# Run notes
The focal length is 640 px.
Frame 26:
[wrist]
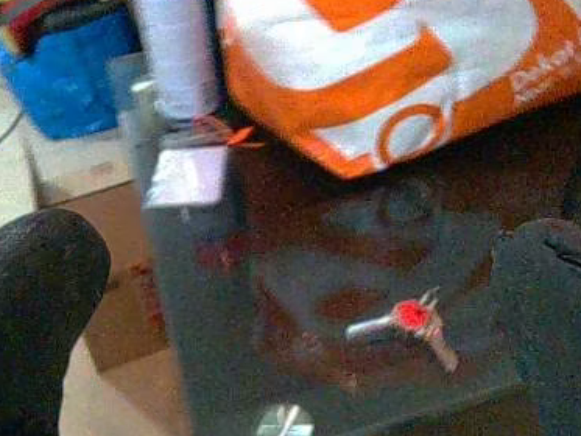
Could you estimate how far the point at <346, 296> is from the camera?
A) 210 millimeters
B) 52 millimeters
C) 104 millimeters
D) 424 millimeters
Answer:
D
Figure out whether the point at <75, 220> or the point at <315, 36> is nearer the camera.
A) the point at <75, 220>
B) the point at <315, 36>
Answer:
A
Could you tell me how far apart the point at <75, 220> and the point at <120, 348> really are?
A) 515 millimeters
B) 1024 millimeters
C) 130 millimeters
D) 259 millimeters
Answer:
B
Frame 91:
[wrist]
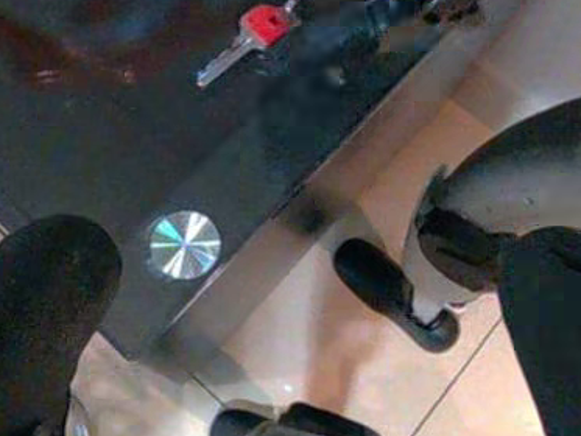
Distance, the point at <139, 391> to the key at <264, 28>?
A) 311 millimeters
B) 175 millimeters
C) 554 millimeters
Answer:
C
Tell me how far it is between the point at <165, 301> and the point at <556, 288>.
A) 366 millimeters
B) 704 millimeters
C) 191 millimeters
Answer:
C
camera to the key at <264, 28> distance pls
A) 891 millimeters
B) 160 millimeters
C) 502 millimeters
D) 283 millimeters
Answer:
D
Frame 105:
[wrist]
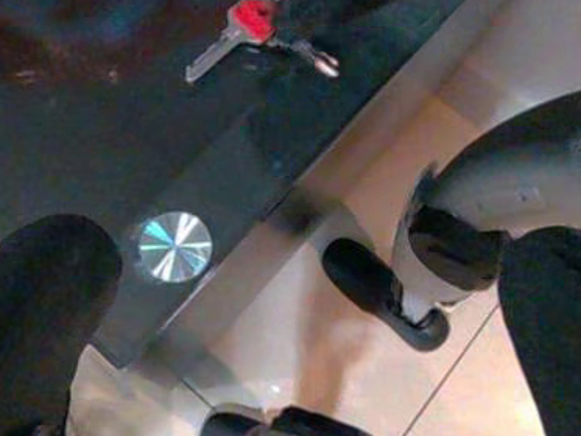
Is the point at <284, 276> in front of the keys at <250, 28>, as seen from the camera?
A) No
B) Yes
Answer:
A
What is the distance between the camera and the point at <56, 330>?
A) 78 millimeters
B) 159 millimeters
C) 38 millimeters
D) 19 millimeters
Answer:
A
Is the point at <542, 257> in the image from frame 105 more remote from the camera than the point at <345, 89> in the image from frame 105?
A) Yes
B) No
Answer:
B
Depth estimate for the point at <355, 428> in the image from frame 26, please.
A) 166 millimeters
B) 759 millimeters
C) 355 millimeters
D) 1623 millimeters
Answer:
C
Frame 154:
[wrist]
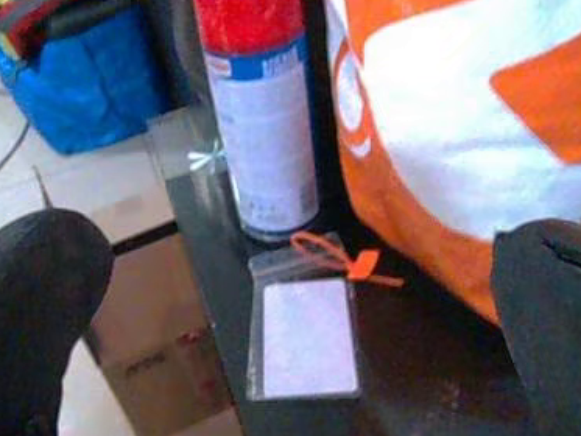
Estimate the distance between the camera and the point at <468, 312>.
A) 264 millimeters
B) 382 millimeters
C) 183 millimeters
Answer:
B
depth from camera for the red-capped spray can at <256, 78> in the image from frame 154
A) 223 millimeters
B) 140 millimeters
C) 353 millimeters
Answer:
C
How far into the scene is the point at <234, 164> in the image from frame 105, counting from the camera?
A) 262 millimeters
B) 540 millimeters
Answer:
A
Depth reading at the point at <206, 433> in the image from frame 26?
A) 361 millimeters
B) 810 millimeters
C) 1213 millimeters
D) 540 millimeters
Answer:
A
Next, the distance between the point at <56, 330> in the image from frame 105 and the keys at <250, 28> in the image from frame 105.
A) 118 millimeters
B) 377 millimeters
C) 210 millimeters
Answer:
C
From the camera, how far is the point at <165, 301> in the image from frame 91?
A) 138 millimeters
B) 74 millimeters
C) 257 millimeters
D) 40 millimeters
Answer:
C
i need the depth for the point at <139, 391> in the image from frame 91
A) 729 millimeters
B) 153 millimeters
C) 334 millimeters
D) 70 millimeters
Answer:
A
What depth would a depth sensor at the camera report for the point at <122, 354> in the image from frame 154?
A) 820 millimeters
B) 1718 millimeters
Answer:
A
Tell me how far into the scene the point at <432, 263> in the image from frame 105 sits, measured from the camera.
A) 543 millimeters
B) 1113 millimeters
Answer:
A
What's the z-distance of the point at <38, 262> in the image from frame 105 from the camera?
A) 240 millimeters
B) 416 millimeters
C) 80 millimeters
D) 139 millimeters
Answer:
C
